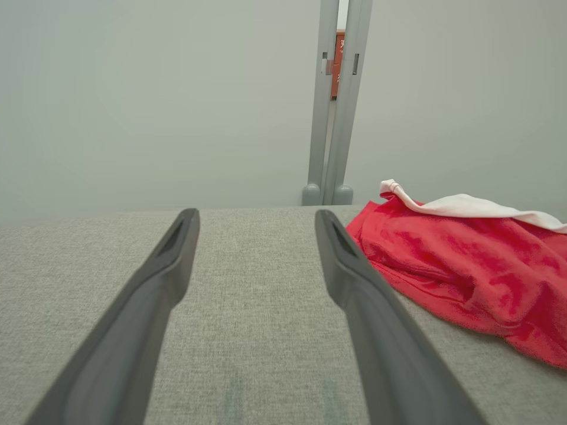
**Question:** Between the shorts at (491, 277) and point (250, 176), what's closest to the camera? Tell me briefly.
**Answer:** For the shorts at (491, 277) versus point (250, 176), closer to the camera is the shorts at (491, 277).

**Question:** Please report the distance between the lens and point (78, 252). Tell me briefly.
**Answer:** Relative to the camera, point (78, 252) sits at a depth of 9.5 inches.

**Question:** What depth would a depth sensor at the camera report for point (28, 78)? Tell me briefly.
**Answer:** Along the camera's viewing axis, point (28, 78) is 17.9 inches out.

